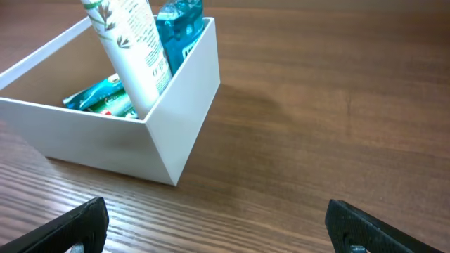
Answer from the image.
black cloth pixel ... can't see any black cloth
